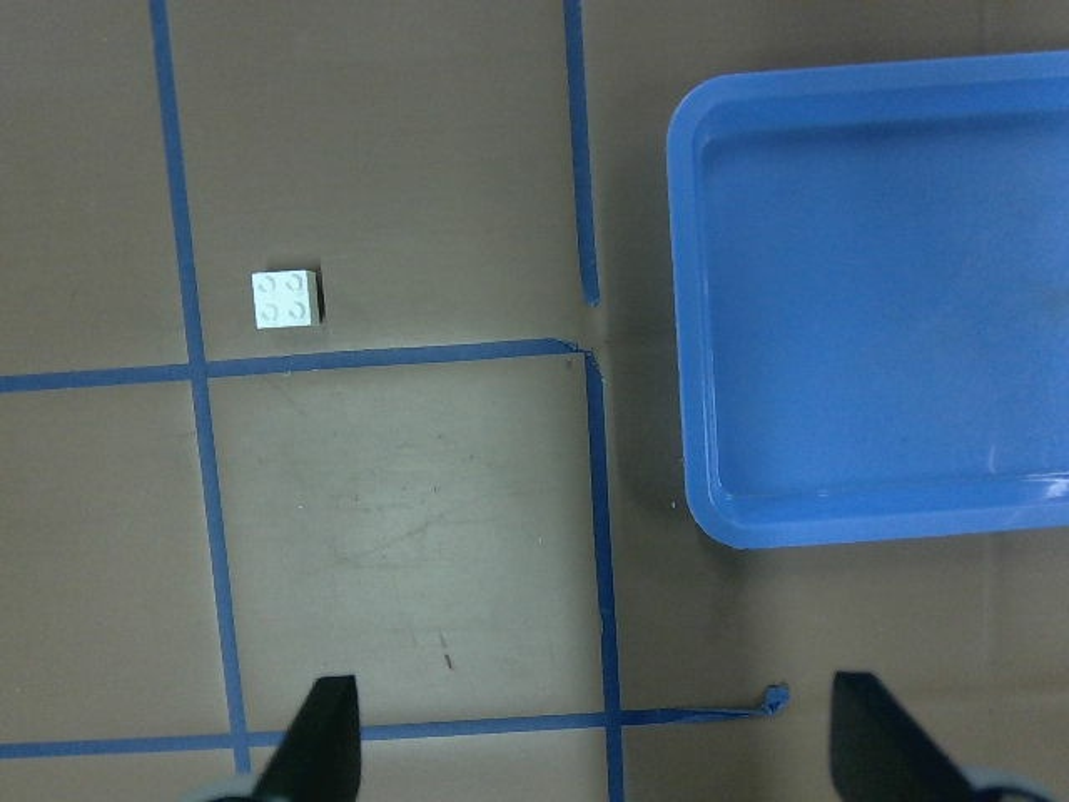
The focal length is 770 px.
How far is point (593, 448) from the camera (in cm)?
47.6
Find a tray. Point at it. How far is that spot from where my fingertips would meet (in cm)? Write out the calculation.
Where the fingertips would meet: pixel (598, 682), depth ≈ 16.0 cm
Tray: pixel (871, 216), depth ≈ 45.8 cm
Ahead = object depth − fingertip depth = 45.8 − 16.0 = 29.8 cm
Right of the fingertips ≈ 18.4 cm
Down from the fingertips ≈ -16.9 cm
Distance = √(ahead² + right² + down²) = √(29.8² + 18.4² + (-16.9)²) = 38.9 cm
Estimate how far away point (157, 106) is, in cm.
45.8
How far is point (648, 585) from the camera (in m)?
0.48
